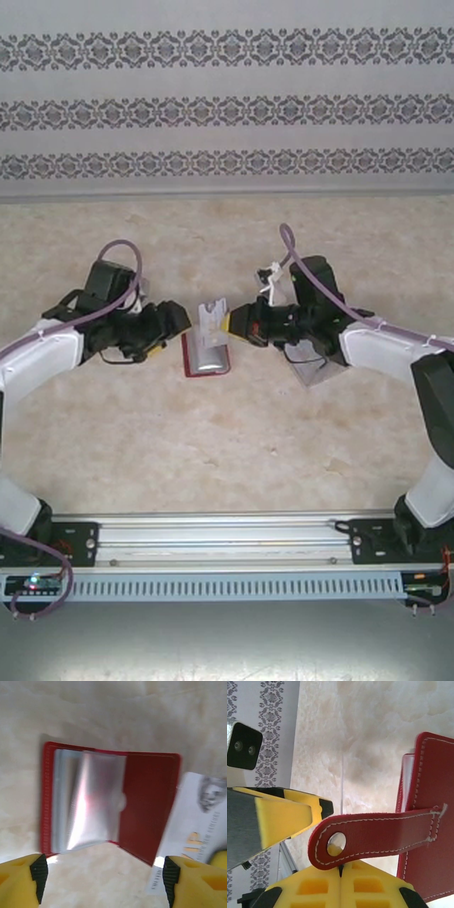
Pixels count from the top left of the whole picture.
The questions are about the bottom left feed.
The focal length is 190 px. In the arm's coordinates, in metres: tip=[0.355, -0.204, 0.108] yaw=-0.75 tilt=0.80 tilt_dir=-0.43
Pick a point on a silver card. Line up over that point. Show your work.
Silver card: at (201, 823)
Going straight down, the gripper lands at: (28, 817)
Error right in the image ~ 0.065 m
Error up in the image ~ 0.010 m (as if seen from straight overhead; perspective puts the point's pixel below the landing spot)
Image right, in the arm's axes = (cos(yaw), sin(yaw)) = (cos(-0.75), sin(-0.75)) = (0.732, -0.682)
Image up, in the arm's axes = (-sin(yaw), cos(yaw)) = (0.682, 0.732)
Move = error right * image right + error up * image up = 0.065 * (0.732, -0.682) + 0.010 * (0.682, 0.732) = (0.054, -0.037) m
Goal = tip + move = (0.355, -0.204) + (0.054, -0.037) = (0.409, -0.241) m
Distance to move = sqrt(0.054**2 + (-0.037)**2) = 0.065 m
Lined up before the move (within 0.02 m)? 0.065 >= 0.02, so no
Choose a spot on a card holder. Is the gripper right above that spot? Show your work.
Card holder: at (144, 799)
Going straight down, the gripper lands at: (28, 817)
Error right in the image ~ 0.105 m
Error up in the image ~ 0.006 m
Image right, in the arm's axes = (cos(yaw), sin(yaw)) = (cos(-0.75), sin(-0.75)) = (0.732, -0.682)
Image up, in the arm's axes = (-sin(yaw), cos(yaw)) = (0.682, 0.732)
Move = error right * image right + error up * image up = 0.105 * (0.732, -0.682) + 0.006 * (0.682, 0.732) = (0.081, -0.067) m
Goal = tip + move = (0.355, -0.204) + (0.081, -0.067) = (0.436, -0.271) m
Distance to move = sqrt(0.081**2 + (-0.067)**2) = 0.105 m
Lined up (within 0.02 m)? 0.105 >= 0.02, so no
